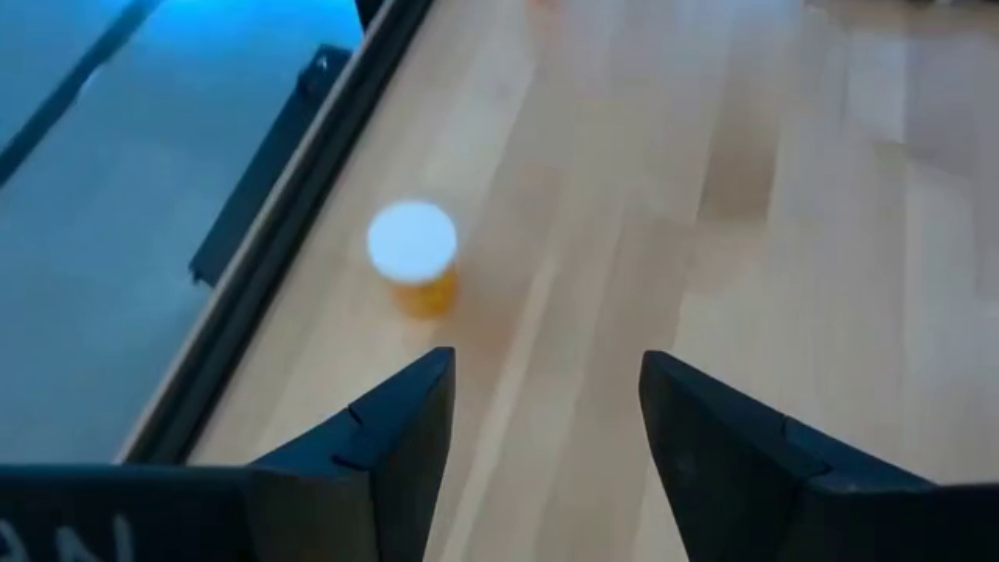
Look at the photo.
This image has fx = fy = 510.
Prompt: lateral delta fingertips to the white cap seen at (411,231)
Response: Left 5.7 cm

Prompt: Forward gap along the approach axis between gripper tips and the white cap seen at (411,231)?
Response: Approximately 15.1 cm

